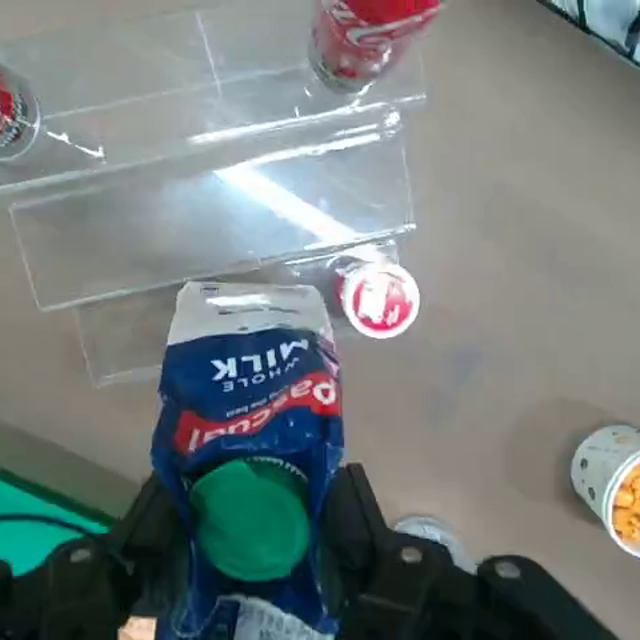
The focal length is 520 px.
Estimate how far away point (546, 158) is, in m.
0.47
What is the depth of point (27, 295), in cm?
46.6
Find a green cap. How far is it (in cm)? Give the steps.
Position in the image: (247, 503)
Opposite edges: (198, 526), (307, 514)
Span in the image = √((307 − 198)² + (526 − 514)²) = 110 px
True span ≈ 2.5 cm
Depth = focal length × true span ÷ span in the image = 520 × 2.5 ÷ 110 = 11.8 cm
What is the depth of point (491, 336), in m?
0.51
